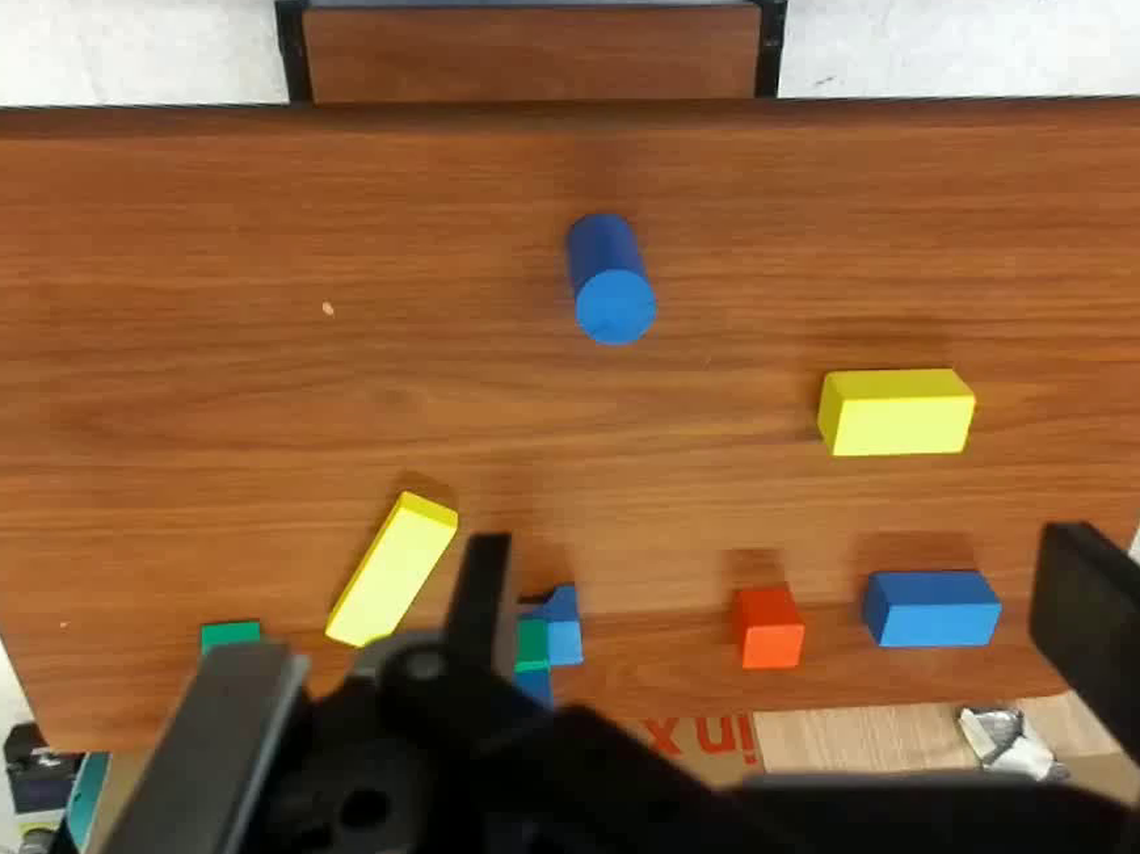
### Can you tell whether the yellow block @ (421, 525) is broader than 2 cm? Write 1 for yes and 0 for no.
1

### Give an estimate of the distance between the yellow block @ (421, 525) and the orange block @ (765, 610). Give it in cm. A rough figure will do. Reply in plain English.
Looks like 19 cm.

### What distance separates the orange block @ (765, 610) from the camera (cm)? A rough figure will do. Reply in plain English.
Around 51 cm.

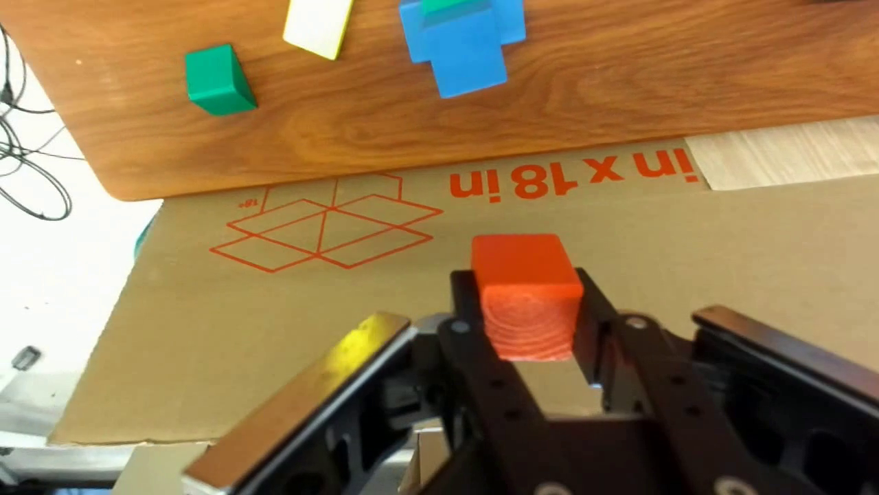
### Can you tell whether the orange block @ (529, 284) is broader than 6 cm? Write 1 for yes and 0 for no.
0

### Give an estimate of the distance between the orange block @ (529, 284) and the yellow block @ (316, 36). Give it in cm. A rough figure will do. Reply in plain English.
Looks like 20 cm.

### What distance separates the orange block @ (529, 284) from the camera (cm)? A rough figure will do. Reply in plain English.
Around 15 cm.

